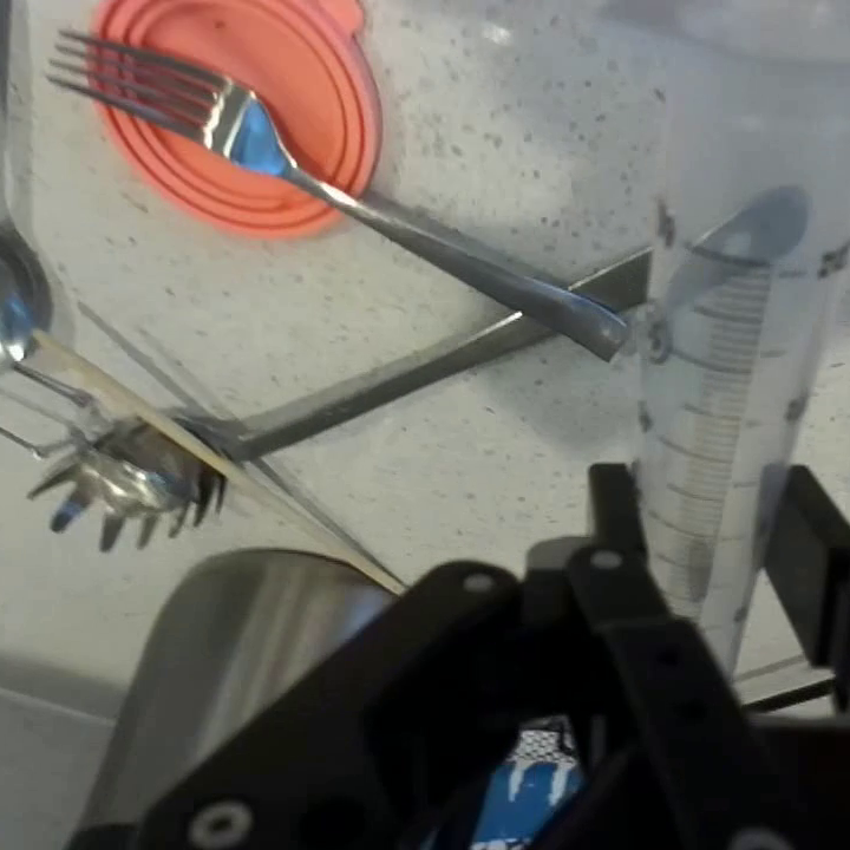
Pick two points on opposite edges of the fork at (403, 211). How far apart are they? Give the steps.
True size ≈ 20.7 cm
Endpoints: (61, 40), (626, 323)
Size in the image = √((626 − 61)² + (323 − 40)²) = 632 px
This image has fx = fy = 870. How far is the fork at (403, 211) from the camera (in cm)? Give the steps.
Distance = focal length × true size / size in the image = 870 × 20.7 / 632 = 28.5 cm
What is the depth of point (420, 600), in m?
0.115
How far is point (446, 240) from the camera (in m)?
0.306
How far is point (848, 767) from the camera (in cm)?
8.9
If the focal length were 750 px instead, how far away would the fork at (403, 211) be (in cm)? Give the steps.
Distance = focal length × true size / size in the image = 750 × 20.7 / 632 = 24.6 cm
